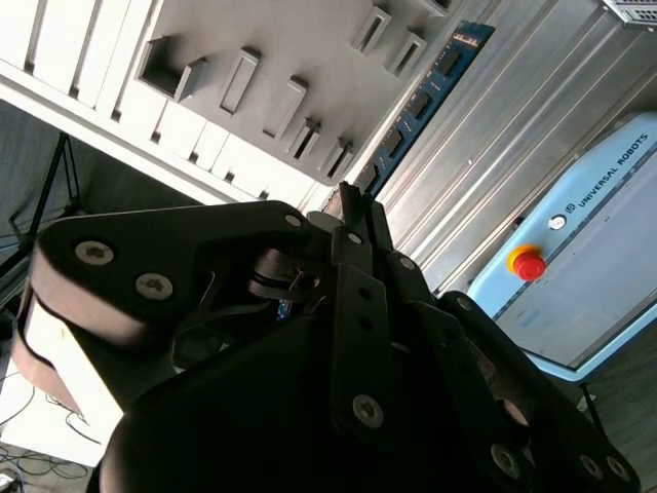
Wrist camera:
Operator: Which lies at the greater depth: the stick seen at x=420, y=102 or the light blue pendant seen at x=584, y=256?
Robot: The light blue pendant
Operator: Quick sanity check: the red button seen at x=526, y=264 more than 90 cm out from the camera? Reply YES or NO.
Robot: NO
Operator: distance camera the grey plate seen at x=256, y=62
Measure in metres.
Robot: Around 0.34 m
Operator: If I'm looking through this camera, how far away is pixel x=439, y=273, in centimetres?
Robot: Around 48 cm
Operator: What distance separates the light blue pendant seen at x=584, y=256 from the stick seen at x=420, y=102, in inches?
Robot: Around 14 in
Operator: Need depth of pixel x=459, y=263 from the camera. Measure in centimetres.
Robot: Around 47 cm
